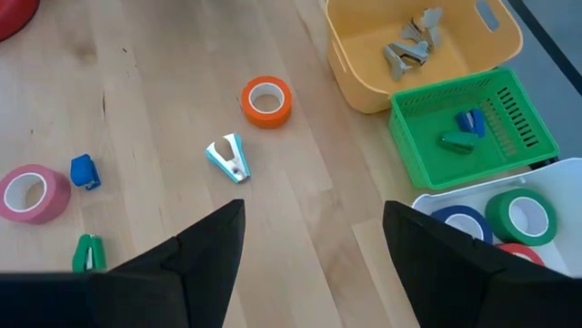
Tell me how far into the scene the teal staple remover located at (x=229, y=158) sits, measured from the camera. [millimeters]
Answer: 357 millimeters
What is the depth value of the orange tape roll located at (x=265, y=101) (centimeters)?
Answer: 37.9 centimeters
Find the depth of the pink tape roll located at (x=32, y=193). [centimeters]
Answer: 32.6 centimeters
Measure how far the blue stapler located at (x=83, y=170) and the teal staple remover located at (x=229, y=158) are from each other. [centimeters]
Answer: 16.2 centimeters
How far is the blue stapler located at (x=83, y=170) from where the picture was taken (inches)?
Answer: 12.9 inches
